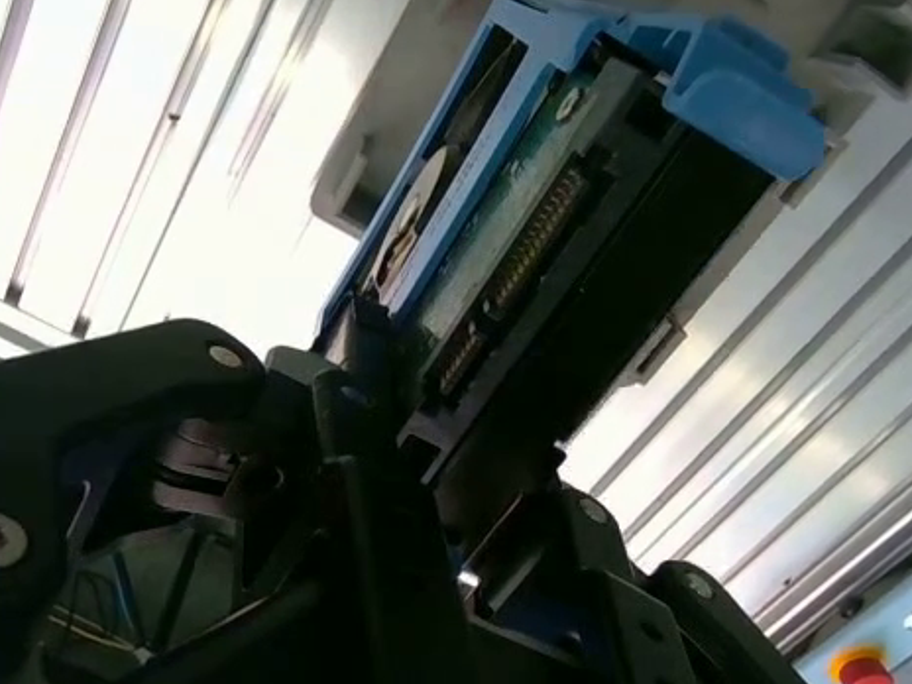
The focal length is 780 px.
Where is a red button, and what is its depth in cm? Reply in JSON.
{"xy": [865, 679], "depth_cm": 48.6}
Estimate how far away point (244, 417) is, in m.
0.11
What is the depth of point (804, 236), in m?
0.40
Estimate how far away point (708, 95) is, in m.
0.09
